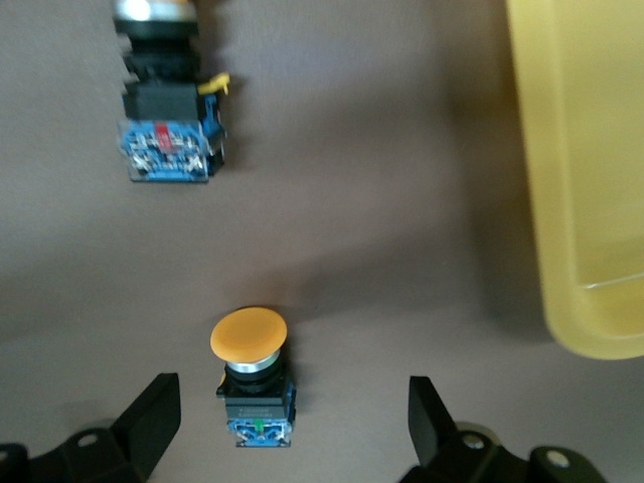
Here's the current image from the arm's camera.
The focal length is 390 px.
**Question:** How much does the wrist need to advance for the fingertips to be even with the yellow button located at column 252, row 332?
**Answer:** around 3.6 centimetres

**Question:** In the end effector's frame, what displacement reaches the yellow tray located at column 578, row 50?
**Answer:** right 11.5 centimetres / up 13.8 centimetres / forward 0.9 centimetres

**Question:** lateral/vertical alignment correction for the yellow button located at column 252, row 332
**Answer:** left 2.6 centimetres / up 1.0 centimetres

